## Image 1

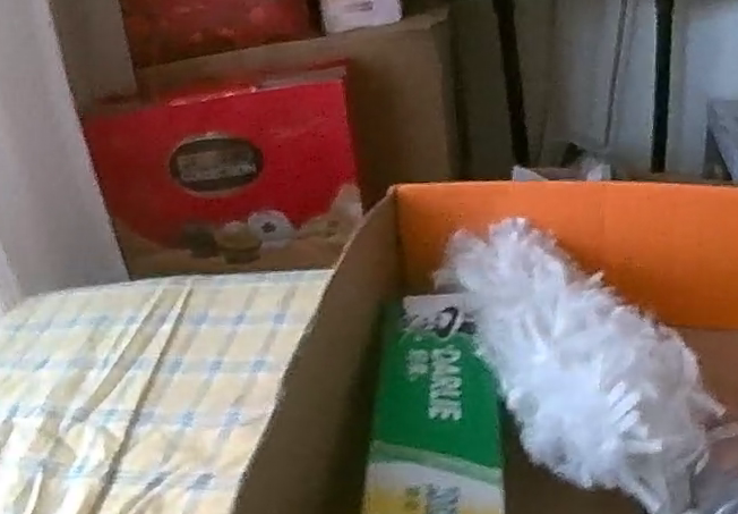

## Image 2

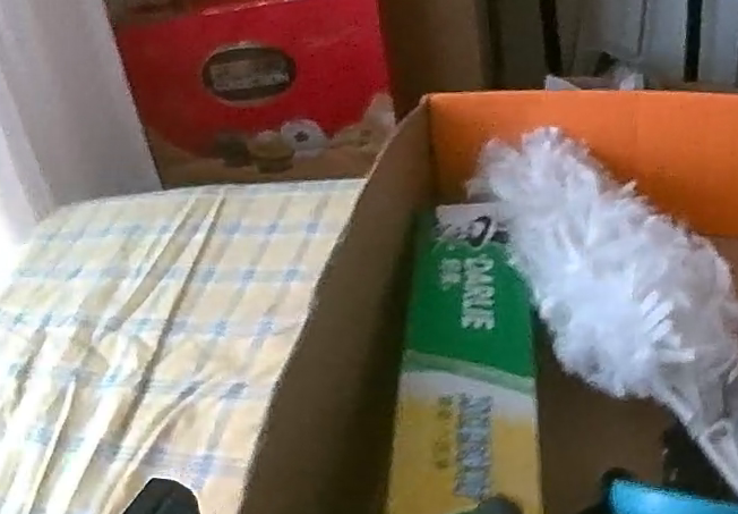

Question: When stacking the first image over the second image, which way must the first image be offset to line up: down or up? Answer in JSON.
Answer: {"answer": "up"}

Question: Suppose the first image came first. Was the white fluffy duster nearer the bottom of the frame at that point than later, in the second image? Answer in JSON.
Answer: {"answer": "yes"}

